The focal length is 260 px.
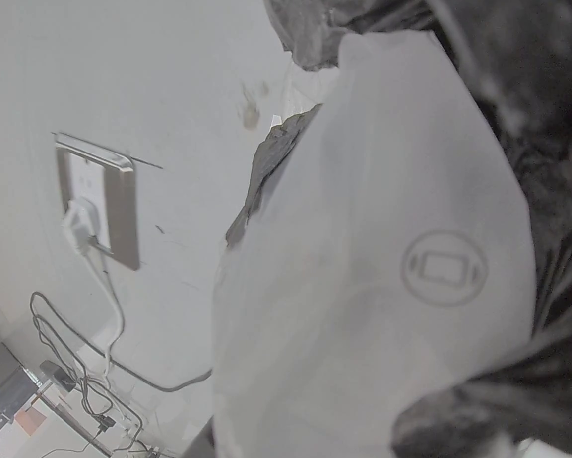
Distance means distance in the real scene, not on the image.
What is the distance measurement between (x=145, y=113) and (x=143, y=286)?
0.586ft

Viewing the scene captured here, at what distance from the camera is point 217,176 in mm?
169

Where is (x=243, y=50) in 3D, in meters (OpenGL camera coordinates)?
(-0.025, 0.103, -0.128)

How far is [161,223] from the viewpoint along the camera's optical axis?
0.202m

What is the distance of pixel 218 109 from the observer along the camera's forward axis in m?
0.148

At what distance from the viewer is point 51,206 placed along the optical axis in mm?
245

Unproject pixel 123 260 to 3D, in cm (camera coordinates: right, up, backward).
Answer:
(-16.9, -3.4, -24.0)

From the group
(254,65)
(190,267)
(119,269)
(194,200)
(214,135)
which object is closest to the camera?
(254,65)

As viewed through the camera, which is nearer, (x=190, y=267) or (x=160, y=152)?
(x=160, y=152)

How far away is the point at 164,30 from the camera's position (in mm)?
131

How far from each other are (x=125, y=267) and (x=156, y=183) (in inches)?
4.70

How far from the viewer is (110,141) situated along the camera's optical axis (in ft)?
0.590

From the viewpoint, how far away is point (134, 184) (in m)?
0.191

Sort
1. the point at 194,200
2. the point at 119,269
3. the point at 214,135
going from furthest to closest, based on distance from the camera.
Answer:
the point at 119,269, the point at 194,200, the point at 214,135

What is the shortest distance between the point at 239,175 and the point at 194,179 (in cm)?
3.6

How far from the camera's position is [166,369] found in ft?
1.070

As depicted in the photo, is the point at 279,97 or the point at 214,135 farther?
the point at 214,135

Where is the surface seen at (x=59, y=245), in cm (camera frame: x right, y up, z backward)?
(-30.6, -2.4, -27.6)

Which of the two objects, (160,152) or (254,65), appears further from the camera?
(160,152)

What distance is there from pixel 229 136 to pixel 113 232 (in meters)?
0.164

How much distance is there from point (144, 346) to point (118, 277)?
12.5 cm

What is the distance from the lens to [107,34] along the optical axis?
0.140 m

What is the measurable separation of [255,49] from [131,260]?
0.727ft
